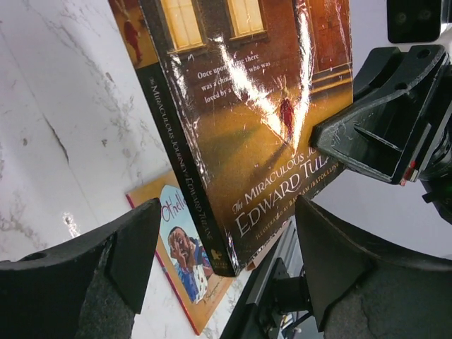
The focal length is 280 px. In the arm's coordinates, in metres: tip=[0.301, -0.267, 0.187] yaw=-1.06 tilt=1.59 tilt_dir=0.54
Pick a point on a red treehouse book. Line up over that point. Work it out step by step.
Red treehouse book: at (239, 75)
Going straight down, the gripper lands at: (227, 205)
Gap right in the image: about -0.048 m (as if seen from straight overhead; perspective puts the point's pixel right of the landing spot)
Gap up in the image: about 0.026 m
Image right, in the arm's axes = (cos(yaw), sin(yaw)) = (cos(-1.06), sin(-1.06)) = (0.489, -0.872)
Image up, in the arm's axes = (-sin(yaw), cos(yaw)) = (0.872, 0.489)
Move = gap right * image right + gap up * image up = -0.048 * (0.489, -0.872) + 0.026 * (0.872, 0.489) = (-0.001, 0.055) m
Target = tip + move = (0.301, -0.267) + (-0.001, 0.055) = (0.300, -0.212) m
Length of the move = sqrt((-0.001)^2 + 0.055^2) = 0.055 m
Lined up before the move (within 0.02 m)? 0.055 >= 0.02, so no
